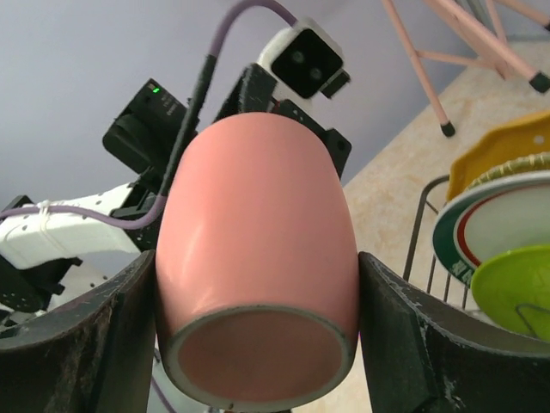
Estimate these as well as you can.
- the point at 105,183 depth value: 28.8in
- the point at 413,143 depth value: 28.4in
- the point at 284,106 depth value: 9.9in
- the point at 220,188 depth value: 4.9in
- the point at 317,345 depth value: 4.5in
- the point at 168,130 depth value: 11.9in
